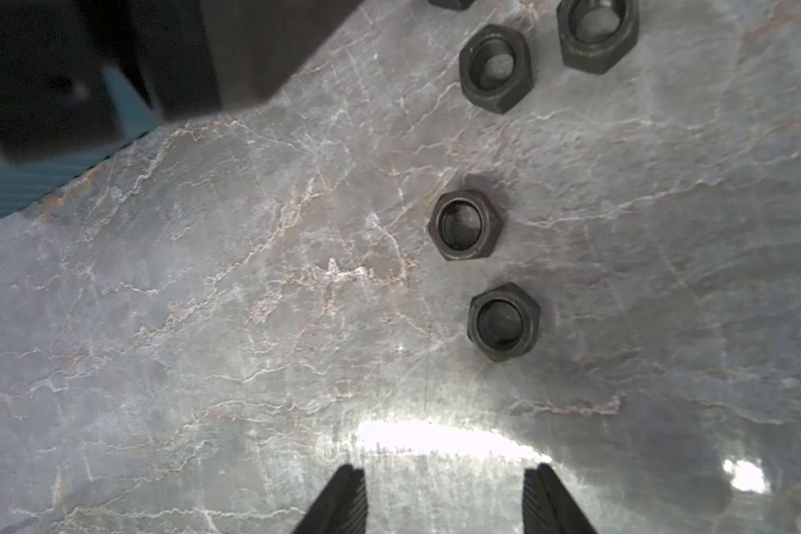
- Given the wrist camera frame, should the end effector be moved up or down to point directly at the black nut near (598,10)?
- Up
- How far forward, along the gripper's axis, is the black nut near (598,10) from the tips of the jaws?
- 2.8 in
- Tell me whether the black nut near (598,10) is left or right of the end effector.
- Right
